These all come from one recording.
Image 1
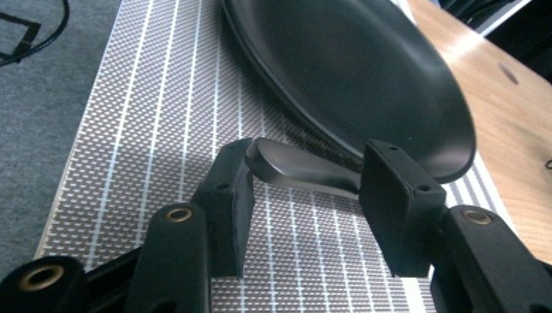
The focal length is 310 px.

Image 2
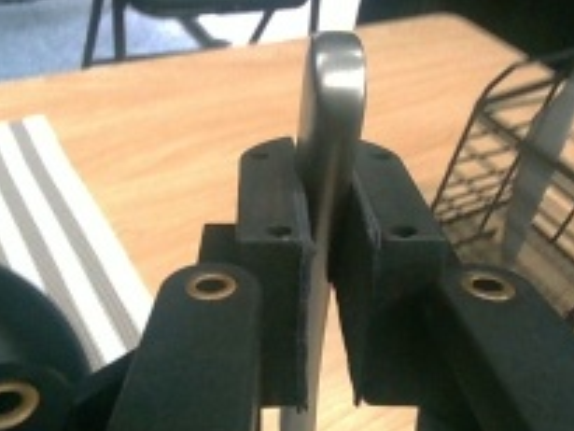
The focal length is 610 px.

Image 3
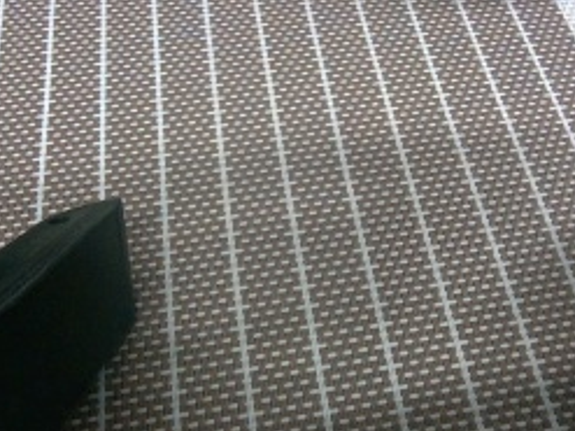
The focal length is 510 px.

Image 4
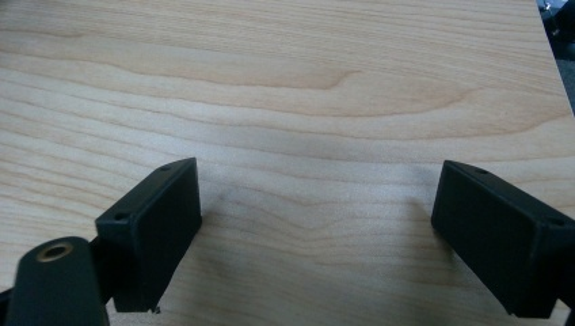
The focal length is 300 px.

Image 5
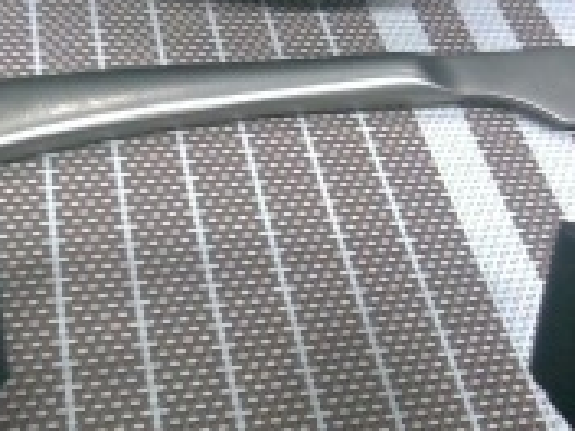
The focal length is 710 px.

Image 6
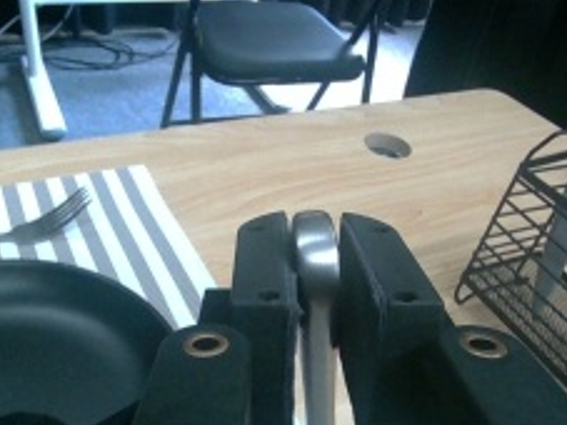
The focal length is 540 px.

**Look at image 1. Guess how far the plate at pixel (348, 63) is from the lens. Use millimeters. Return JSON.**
{"answer_mm": 227}

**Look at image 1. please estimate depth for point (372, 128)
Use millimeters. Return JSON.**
{"answer_mm": 196}

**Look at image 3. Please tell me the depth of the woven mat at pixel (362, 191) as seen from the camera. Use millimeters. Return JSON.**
{"answer_mm": 105}

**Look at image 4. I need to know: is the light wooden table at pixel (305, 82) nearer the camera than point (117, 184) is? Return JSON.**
{"answer": false}

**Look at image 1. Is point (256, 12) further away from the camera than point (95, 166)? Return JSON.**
{"answer": true}

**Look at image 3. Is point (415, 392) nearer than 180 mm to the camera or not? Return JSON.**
{"answer": true}

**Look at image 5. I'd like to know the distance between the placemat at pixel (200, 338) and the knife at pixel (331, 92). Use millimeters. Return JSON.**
{"answer_mm": 62}

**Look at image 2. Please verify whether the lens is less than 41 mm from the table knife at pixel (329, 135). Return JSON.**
{"answer": false}

